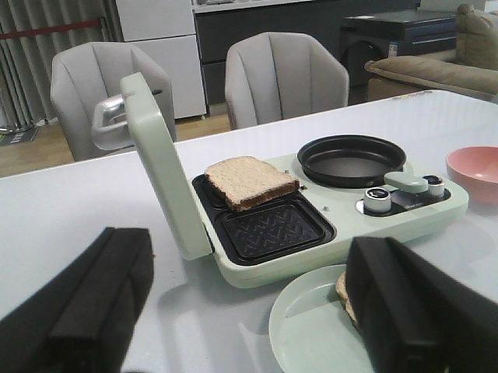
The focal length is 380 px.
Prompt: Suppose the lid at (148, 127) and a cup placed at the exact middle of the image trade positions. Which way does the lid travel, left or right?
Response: right

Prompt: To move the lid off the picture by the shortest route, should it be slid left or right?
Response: left

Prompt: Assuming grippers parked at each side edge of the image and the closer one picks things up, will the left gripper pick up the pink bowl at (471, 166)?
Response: no

